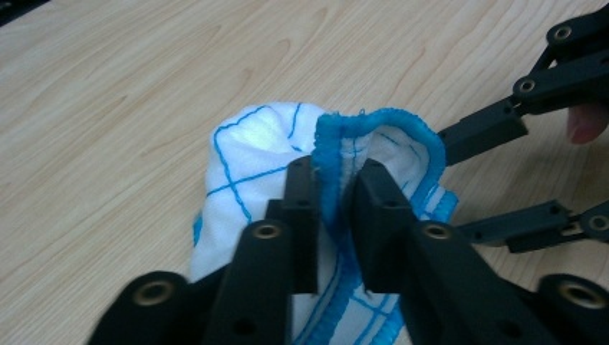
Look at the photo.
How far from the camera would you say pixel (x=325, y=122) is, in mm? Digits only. 97
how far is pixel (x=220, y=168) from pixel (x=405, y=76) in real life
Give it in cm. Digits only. 14.8
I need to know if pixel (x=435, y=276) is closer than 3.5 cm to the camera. no
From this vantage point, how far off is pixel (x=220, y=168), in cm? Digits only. 13.3
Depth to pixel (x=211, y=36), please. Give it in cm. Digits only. 25.8
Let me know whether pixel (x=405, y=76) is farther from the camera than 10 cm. yes
